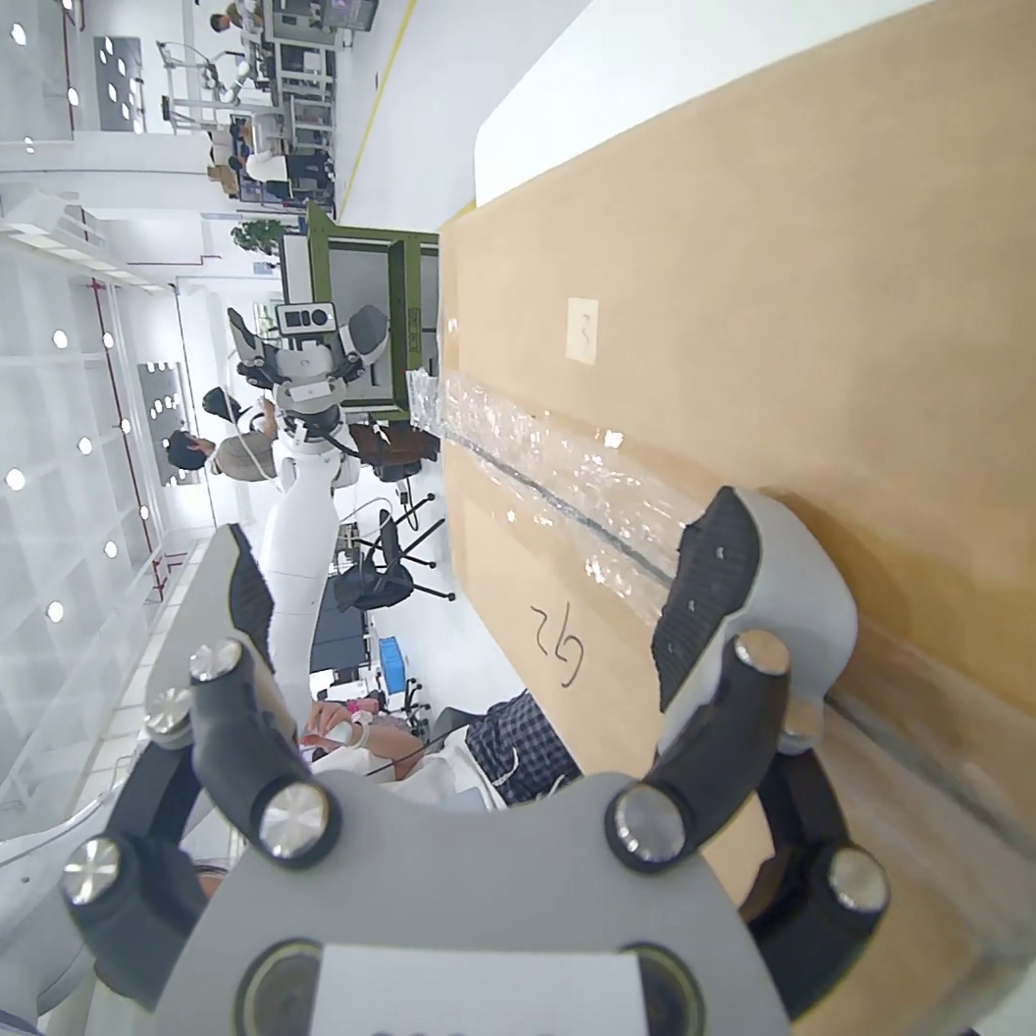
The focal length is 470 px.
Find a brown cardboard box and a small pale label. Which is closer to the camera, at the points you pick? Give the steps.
Brown cardboard box: pixel (850, 285), depth ≈ 8.3 cm
Small pale label: pixel (584, 311), depth ≈ 15.9 cm
Comparison: 8.3 < 15.9
Closer: brown cardboard box
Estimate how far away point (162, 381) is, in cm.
589.7
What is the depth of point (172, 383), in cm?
592.3
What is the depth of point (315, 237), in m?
1.524
